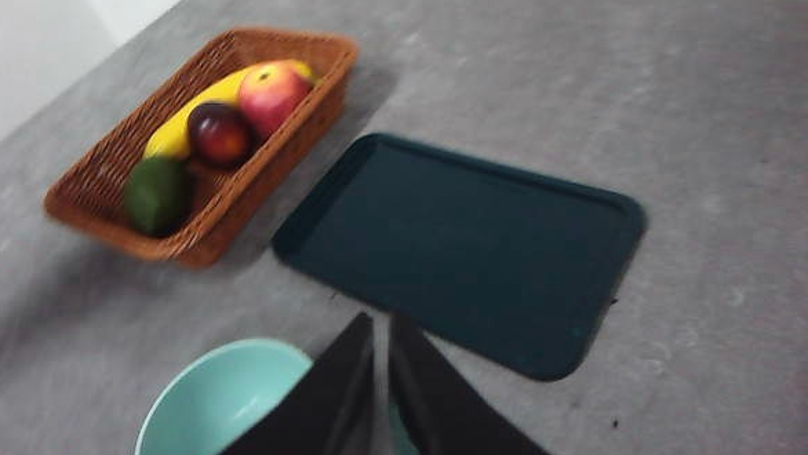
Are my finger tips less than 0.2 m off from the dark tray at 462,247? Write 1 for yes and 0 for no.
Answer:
0
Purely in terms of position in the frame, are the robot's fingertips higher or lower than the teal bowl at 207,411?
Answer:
higher
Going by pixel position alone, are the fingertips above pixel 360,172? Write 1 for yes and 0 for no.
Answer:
0
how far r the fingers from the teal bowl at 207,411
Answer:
33.1 cm
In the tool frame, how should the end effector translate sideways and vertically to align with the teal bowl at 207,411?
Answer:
11.2 cm to the left and 21.6 cm down
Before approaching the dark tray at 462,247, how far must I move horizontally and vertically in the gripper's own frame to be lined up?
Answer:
6.5 cm to the right and 14.8 cm down
